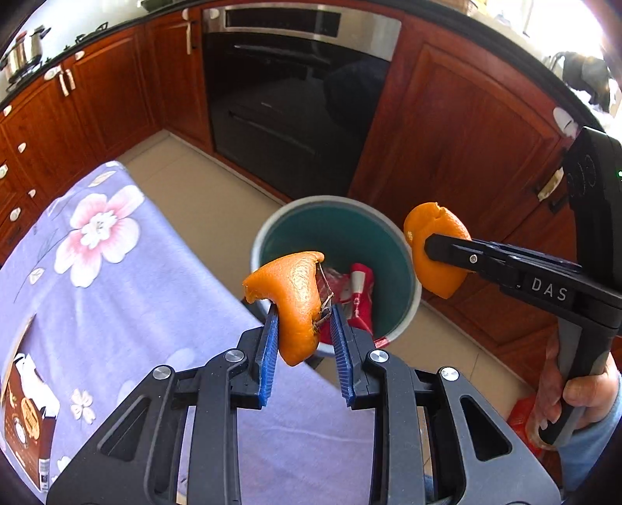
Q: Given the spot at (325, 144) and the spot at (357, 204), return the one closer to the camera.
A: the spot at (357, 204)
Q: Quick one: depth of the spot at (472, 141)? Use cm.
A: about 30.8 centimeters
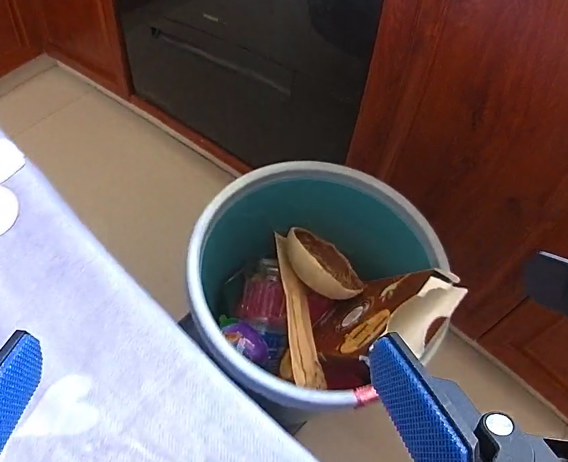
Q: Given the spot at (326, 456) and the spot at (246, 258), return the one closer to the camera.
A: the spot at (246, 258)
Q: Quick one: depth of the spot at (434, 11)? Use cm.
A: about 40.1 centimeters
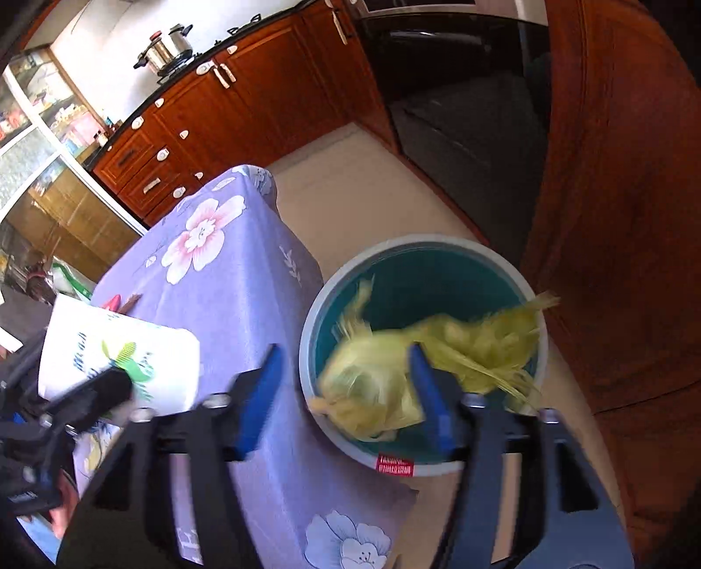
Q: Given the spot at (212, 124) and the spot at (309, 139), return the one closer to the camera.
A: the spot at (212, 124)
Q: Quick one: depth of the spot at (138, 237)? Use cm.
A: about 113.7 centimeters
